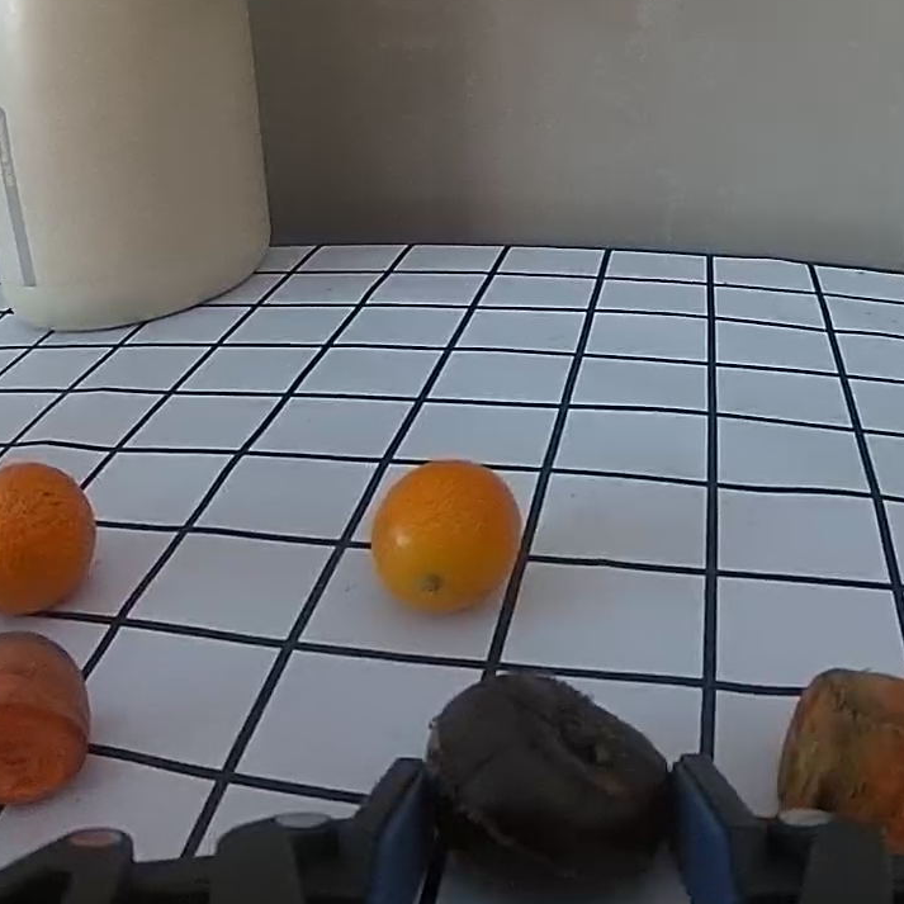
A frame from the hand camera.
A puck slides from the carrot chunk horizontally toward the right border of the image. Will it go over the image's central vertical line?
Yes.

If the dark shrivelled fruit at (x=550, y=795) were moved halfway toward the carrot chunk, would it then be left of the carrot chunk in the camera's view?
No.

